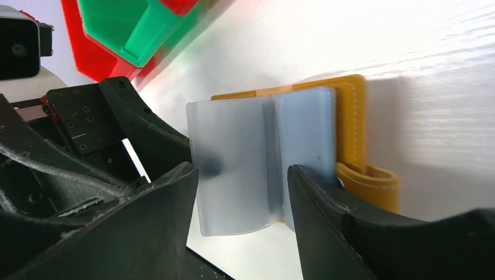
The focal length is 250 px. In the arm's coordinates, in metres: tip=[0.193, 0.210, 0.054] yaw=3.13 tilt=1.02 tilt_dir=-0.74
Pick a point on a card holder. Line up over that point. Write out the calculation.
Card holder: at (260, 134)
Where the gripper would land: (261, 163)
Gap right in the image ≈ -0.004 m
Gap up in the image ≈ 0.017 m
Image right, in the arm's axes = (cos(yaw), sin(yaw)) = (cos(3.13), sin(3.13)) = (-1.000, 0.012)
Image up, in the arm's axes = (-sin(yaw), cos(yaw)) = (-0.012, -1.000)
Move = gap right · image right + gap up · image up = -0.004 · (-1.000, 0.012) + 0.017 · (-0.012, -1.000) = (0.004, -0.017) m
Target = tip + move = (0.193, 0.210) + (0.004, -0.017) = (0.197, 0.193) m
Distance to move = √(0.004² + (-0.017)²) = 0.017 m
Already lined up (within 0.02 m)? 0.017 < 0.02, so yes
